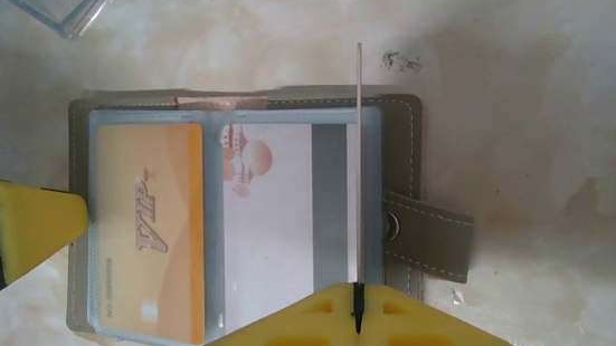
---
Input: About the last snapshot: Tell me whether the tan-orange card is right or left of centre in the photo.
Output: Left.
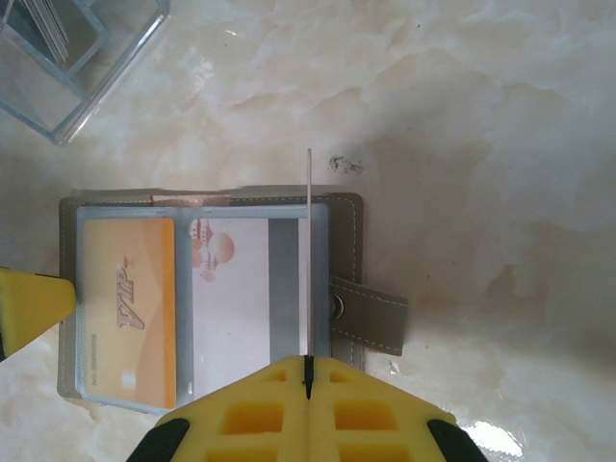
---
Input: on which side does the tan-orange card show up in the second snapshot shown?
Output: Left.
